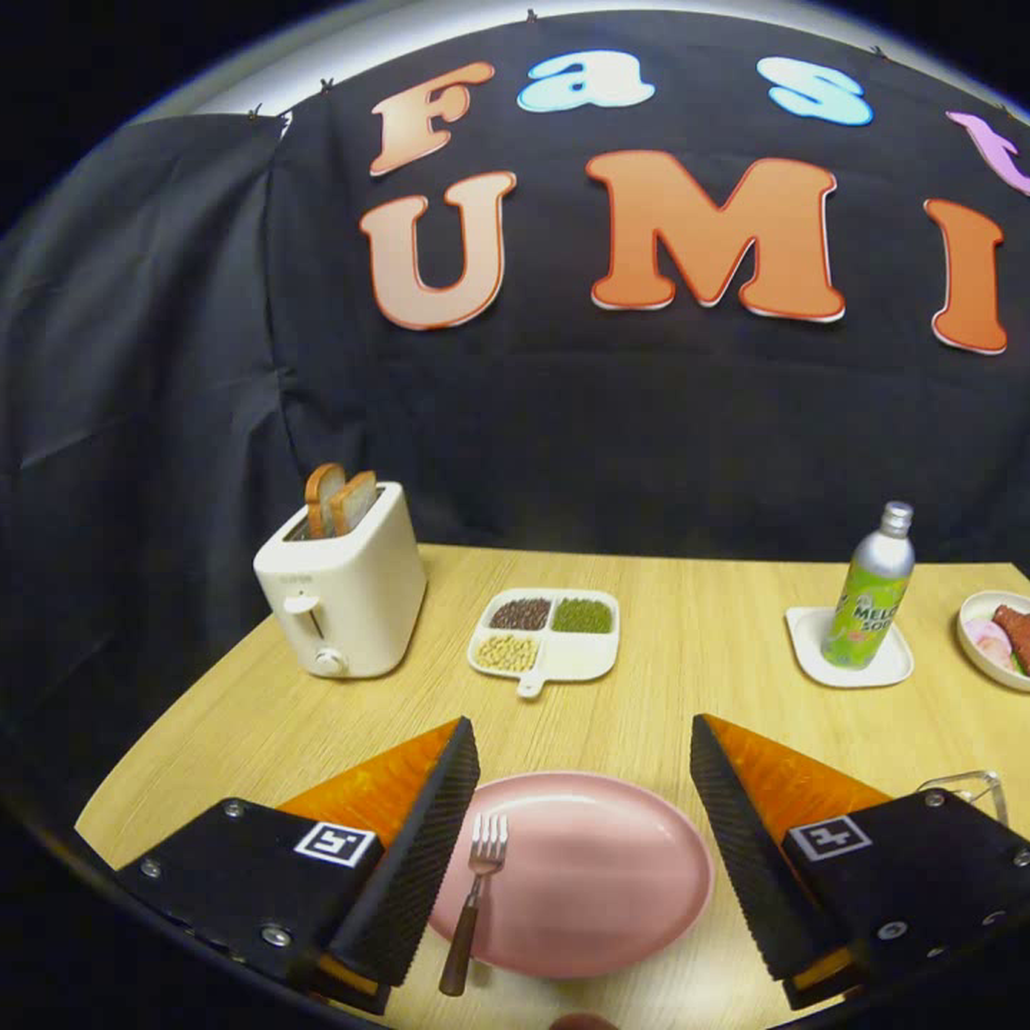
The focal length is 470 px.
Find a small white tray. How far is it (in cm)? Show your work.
Location: (575, 655)
Edge pixels: (468, 643), (618, 643)
Size in pixels = 618 − 468 = 150 px
Real size ≈ 16.1 cm
Distance = focal length × real size / size in pixels = 470 × 16.1 / 150 = 50.4 cm
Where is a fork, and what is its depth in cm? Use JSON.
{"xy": [492, 824], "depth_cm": 27.5}
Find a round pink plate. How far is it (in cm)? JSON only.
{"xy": [607, 877], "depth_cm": 23.3}
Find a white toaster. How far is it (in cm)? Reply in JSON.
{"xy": [339, 581], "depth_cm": 37.4}
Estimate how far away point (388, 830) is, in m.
0.074
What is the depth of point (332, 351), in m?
0.702
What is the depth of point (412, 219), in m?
0.545
